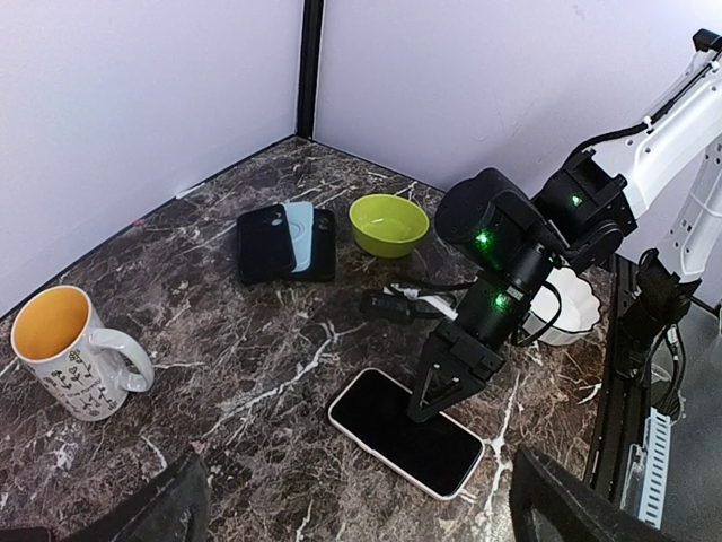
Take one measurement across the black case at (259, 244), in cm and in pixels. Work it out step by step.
Actual size ≈ 7.5 cm
Endpoints: (237, 249), (290, 238)
Apparent size = √((290 − 237)² + (249 − 238)²) = 54 px
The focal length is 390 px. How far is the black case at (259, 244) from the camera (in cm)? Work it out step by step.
Distance from the camera = focal length × actual size / apparent size = 390 × 7.5 / 54 = 54.2 cm
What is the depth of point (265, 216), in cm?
56.0
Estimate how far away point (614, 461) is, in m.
0.338
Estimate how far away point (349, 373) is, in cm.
40.9
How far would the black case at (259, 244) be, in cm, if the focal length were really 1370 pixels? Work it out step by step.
Distance from the camera = focal length × actual size / apparent size = 1370 × 7.5 / 54 = 190.3 cm
